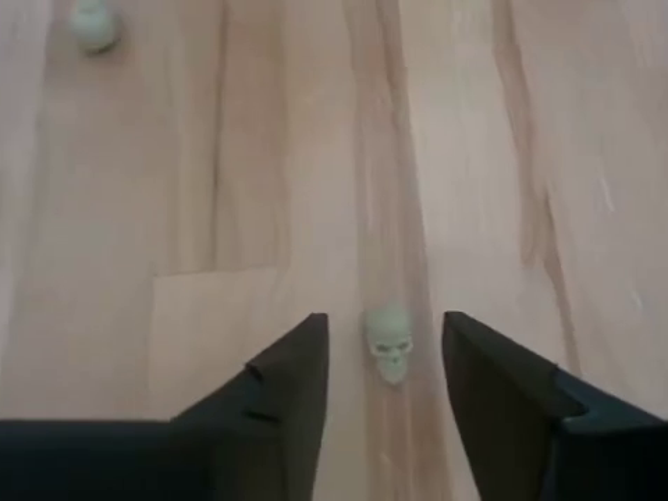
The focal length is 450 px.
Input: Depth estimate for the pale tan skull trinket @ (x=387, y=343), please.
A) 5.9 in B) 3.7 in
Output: A
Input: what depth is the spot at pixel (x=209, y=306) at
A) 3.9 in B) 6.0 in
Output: B
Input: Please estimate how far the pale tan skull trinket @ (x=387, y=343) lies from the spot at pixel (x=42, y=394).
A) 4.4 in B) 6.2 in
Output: A
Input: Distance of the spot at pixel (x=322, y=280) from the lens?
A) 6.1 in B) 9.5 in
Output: A
